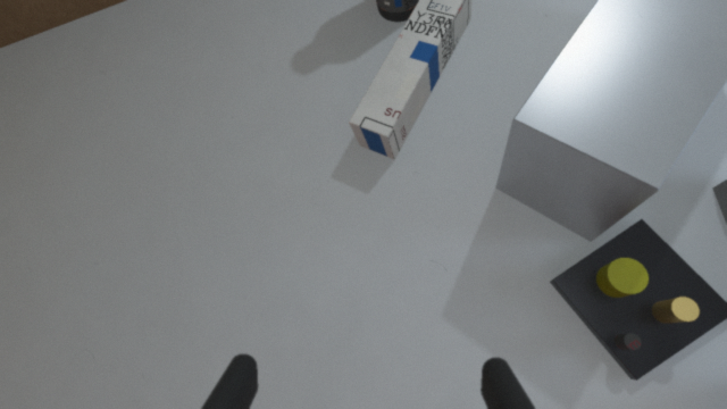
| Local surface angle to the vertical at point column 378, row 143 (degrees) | 0 |
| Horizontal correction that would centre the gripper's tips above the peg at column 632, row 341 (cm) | 16.5 |
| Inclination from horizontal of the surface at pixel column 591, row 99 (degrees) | 0 |
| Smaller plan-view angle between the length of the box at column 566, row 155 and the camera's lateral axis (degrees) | 52 |
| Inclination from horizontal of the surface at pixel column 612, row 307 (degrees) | 0 |
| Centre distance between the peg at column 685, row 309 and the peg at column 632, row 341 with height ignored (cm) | 4.1 |
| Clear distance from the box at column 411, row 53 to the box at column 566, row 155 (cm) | 10.5 |
